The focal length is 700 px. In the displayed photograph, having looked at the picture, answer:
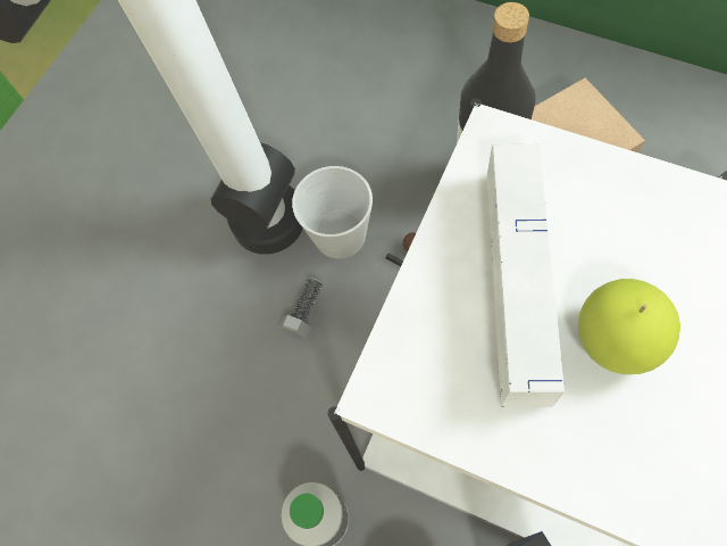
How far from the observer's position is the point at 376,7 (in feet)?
3.35

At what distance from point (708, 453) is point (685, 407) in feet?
0.11

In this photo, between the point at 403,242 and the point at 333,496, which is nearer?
the point at 333,496

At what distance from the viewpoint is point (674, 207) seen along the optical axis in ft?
1.84

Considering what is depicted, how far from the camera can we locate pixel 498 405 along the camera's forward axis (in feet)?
1.67

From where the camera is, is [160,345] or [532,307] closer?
[532,307]

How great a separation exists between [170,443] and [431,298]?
1.316 feet

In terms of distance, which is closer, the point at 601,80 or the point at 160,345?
the point at 160,345

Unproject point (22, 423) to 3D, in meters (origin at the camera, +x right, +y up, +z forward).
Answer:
(-0.395, -0.174, 0.810)

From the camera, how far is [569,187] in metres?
0.58

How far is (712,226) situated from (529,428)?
0.22 m

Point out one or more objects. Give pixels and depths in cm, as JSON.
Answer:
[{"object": "bottle", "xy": [315, 515], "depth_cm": 63.3}, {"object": "cup", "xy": [334, 209], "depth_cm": 87.8}, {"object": "bolt", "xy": [301, 311], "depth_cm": 81.5}]

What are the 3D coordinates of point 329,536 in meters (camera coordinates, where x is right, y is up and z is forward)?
(-0.032, -0.247, 0.658)

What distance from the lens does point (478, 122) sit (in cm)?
60.8

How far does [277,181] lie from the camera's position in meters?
0.79

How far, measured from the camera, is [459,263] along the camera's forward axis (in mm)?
556

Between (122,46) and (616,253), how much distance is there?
0.79 metres

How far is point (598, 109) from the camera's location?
811mm
